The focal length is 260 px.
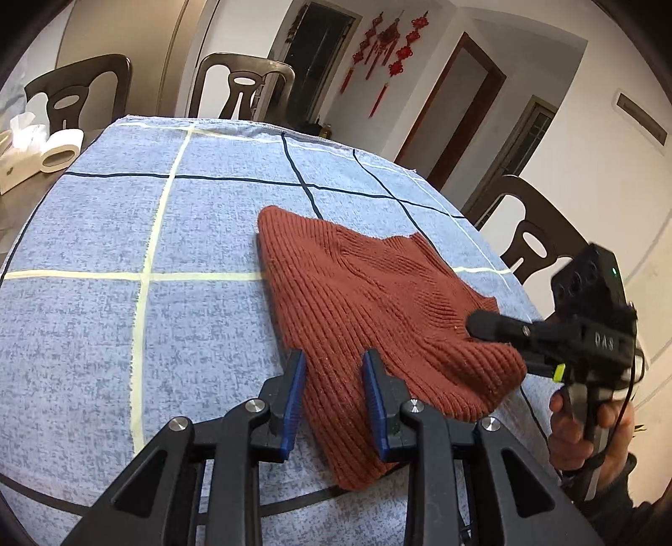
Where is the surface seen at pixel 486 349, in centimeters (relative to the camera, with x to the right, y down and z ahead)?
(8.9, 3.5, 12.9)

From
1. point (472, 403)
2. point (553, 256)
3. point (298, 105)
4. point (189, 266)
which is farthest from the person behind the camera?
point (298, 105)

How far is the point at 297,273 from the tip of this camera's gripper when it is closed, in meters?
0.06

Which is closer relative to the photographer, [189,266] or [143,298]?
[143,298]

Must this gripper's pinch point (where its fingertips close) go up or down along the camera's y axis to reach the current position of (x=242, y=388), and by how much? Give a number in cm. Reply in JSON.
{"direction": "down", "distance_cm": 2.1}

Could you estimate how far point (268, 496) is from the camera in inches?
3.78

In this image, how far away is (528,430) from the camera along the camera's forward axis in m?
0.18

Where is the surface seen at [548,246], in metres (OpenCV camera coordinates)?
(0.535, -0.106, 0.469)

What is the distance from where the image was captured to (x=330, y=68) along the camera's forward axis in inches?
97.73

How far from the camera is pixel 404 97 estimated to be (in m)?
1.81

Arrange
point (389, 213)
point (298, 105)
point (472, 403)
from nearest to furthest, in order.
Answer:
point (472, 403)
point (389, 213)
point (298, 105)

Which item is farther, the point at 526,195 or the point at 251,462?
the point at 526,195

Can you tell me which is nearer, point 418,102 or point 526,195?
point 526,195

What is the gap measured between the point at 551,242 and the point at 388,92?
2.35 m

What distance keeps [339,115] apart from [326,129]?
25.0cm

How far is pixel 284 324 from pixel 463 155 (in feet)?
10.38

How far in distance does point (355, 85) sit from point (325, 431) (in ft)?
10.91

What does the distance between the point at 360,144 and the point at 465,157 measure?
123.6cm

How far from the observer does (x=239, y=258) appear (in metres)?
0.20

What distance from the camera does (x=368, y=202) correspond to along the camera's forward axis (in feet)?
1.17

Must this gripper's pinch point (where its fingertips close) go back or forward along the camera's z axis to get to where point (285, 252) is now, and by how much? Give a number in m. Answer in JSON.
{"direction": "forward", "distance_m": 0.047}

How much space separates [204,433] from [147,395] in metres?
0.07

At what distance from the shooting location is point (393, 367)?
0.13 meters

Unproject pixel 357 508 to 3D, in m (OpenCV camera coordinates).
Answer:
(0.013, 0.119, 0.102)

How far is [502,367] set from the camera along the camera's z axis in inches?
4.73

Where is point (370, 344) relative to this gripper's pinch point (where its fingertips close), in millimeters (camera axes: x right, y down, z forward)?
(21, -5, 9)

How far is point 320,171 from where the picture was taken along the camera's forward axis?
1.196 ft
